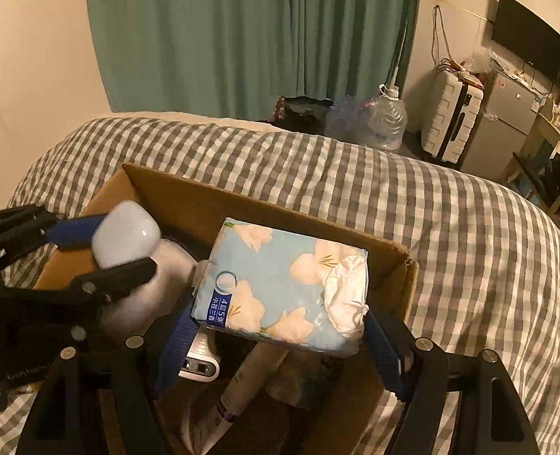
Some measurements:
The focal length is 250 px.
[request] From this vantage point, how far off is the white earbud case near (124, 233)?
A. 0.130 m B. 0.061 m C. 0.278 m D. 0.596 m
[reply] A
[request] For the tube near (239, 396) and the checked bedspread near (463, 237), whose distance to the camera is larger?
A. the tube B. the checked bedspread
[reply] B
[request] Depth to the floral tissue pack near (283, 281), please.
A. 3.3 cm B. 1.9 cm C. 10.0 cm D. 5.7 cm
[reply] C
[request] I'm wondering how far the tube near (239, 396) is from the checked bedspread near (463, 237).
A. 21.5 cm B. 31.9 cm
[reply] A
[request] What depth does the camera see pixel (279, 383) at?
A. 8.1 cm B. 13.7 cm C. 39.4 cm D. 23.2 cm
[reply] B
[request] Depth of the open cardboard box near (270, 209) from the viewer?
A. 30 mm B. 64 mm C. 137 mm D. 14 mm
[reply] C
